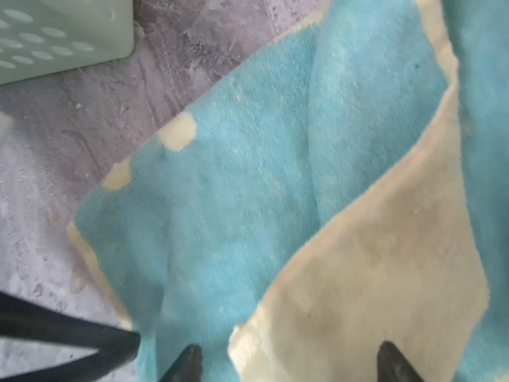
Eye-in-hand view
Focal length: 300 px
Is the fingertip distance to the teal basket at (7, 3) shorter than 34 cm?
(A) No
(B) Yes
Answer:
(B) Yes
